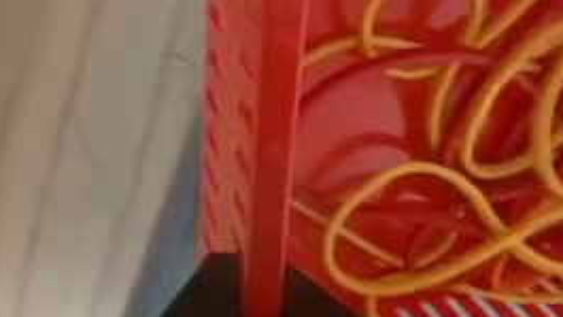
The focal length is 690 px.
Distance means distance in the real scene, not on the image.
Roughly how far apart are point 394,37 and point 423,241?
50mm

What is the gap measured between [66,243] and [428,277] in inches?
7.84

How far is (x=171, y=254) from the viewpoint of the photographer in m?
0.349

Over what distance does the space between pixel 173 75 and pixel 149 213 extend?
0.069 meters

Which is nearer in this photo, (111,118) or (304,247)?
(304,247)

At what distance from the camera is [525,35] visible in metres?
0.162

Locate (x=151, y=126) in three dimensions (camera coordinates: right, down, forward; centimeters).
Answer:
(-6.2, -1.5, 31.9)

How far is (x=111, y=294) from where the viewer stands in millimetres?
337

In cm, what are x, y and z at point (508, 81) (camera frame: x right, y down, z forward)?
(5.1, -1.7, 16.6)

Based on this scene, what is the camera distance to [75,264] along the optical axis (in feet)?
1.053

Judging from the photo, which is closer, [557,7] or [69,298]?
[557,7]

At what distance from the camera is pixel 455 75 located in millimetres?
162

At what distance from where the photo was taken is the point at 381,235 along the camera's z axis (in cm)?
17.1

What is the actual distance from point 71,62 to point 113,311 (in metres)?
0.130

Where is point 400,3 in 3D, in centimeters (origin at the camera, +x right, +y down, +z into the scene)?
(2.5, -3.4, 15.6)

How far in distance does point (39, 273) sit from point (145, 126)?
3.36 inches

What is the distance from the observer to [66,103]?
0.963 feet

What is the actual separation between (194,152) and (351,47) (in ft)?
0.631

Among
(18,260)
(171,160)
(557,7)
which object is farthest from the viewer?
(171,160)

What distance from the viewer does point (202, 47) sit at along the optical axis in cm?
32.1

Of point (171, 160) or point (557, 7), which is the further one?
point (171, 160)

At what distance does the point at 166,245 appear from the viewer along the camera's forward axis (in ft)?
1.132

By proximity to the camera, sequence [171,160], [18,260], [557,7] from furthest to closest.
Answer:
[171,160], [18,260], [557,7]
